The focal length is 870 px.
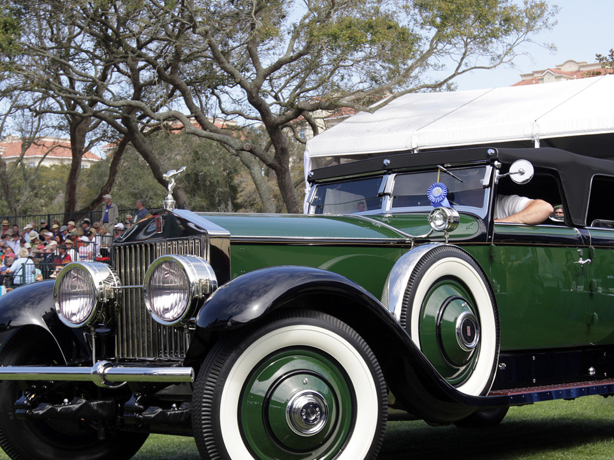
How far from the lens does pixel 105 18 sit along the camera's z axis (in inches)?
868

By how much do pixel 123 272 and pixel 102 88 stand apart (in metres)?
19.2

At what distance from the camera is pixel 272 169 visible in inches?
944

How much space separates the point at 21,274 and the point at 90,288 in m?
13.0

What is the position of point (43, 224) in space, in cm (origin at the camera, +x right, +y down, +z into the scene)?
(-700, -14, 2327)

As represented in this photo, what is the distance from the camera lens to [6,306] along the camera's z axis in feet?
17.6

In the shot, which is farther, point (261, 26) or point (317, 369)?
point (261, 26)

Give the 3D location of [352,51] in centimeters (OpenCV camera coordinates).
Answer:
(105, -413, 2037)

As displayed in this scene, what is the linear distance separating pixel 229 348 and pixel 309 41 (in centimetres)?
1758

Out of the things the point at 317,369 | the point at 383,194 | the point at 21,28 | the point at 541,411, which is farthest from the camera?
the point at 21,28

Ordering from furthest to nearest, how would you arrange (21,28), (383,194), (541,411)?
(21,28) > (541,411) > (383,194)

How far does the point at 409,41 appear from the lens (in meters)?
20.4

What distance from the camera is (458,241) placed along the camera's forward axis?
17.7 ft

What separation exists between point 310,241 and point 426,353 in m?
0.92

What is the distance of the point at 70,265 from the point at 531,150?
3.25m

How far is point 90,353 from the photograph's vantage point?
17.9ft

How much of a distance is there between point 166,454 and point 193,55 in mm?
18097

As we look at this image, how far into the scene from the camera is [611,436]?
262 inches

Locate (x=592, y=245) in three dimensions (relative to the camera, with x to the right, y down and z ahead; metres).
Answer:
(2.04, 0.11, 6.24)

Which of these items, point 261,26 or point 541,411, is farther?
point 261,26

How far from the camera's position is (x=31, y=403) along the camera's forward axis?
5.10 meters

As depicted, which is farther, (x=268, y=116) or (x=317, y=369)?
(x=268, y=116)

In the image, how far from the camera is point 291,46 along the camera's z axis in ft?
73.2
